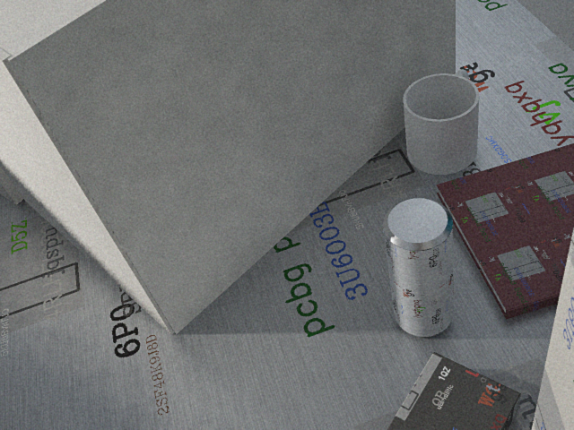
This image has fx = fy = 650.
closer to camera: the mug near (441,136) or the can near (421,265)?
the can
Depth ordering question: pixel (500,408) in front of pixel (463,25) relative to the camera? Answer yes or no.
yes
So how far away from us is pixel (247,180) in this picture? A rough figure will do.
61 cm
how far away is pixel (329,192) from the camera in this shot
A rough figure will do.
72 cm
